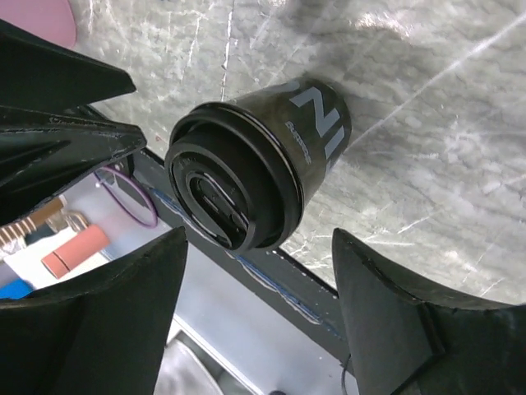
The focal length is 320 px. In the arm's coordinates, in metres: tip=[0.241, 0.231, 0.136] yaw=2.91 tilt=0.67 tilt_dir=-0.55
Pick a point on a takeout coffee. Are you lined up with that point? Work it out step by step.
Takeout coffee: pixel (259, 169)
Spot straight below the gripper: (283, 211)
Offset right in the picture ≈ -0.013 m
Offset up in the picture ≈ 0.022 m
Picture right, in the arm's axes = (cos(yaw), sin(yaw)) = (cos(2.91), sin(2.91)) = (-0.973, 0.230)
Picture up, in the arm's axes = (-sin(yaw), cos(yaw)) = (-0.230, -0.973)
Move = offset right × picture right + offset up × picture up = -0.013 × (-0.973, 0.230) + 0.022 × (-0.230, -0.973) = (0.008, -0.024) m
New position = tip + move = (0.241, 0.231) + (0.008, -0.024) = (0.249, 0.207) m
Distance to move = √(0.008² + (-0.024)²) = 0.025 m
Lined up (within 0.02 m)? 0.025 ≥ 0.02, so no
